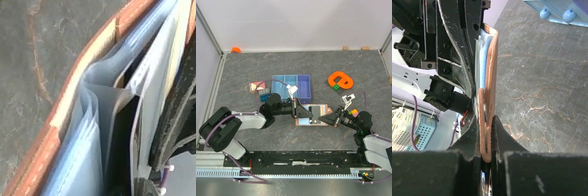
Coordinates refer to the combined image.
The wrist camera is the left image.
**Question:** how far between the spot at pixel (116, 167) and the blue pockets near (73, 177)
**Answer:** approx. 1.0 inches

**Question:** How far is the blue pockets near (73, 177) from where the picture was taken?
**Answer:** approx. 3.8 inches

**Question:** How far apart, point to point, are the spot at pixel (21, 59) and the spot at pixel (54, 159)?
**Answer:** approx. 10.7 inches

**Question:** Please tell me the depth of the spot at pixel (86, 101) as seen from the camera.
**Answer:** approx. 4.2 inches

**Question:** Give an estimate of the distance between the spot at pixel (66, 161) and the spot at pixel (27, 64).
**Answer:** approx. 10.8 inches

